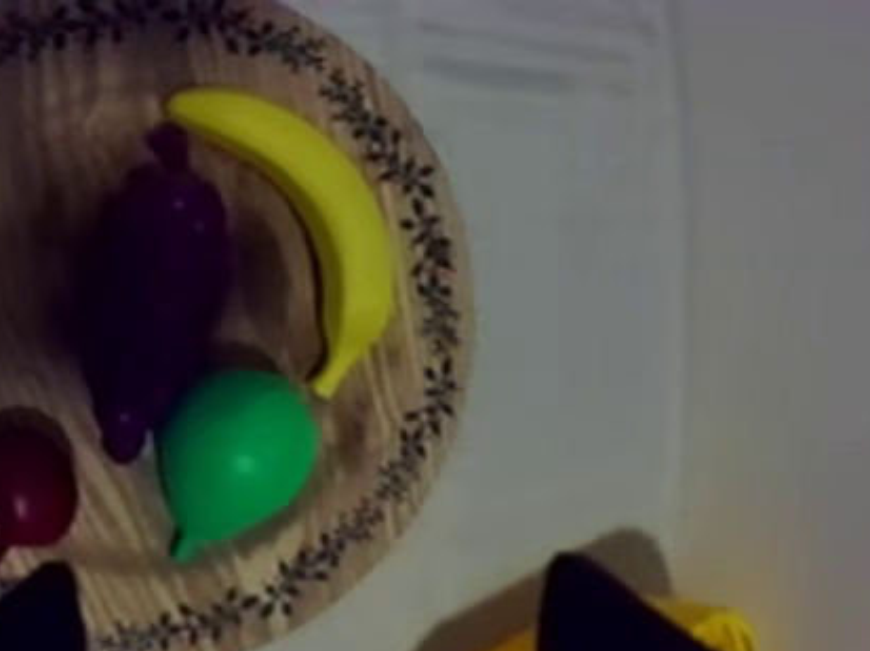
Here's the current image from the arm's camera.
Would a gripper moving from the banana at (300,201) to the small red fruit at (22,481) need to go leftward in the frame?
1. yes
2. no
1

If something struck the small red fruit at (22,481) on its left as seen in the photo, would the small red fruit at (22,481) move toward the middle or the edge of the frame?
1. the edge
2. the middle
2

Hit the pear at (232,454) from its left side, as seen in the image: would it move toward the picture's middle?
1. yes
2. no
1

